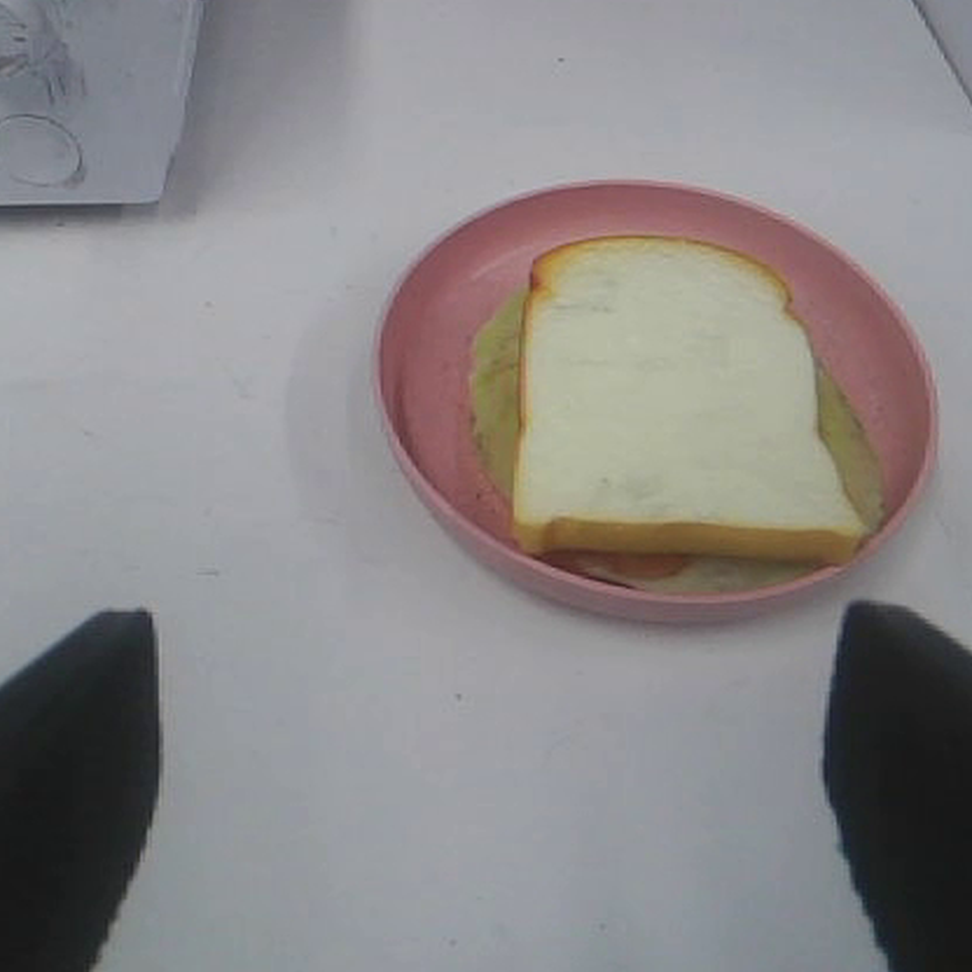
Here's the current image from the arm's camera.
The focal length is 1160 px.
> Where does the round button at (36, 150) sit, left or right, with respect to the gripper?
Left.
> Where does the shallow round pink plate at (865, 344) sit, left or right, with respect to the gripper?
Right.
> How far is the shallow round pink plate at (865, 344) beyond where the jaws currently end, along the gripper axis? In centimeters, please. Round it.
34 cm.
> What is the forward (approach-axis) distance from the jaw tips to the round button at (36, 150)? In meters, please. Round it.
0.39 m.
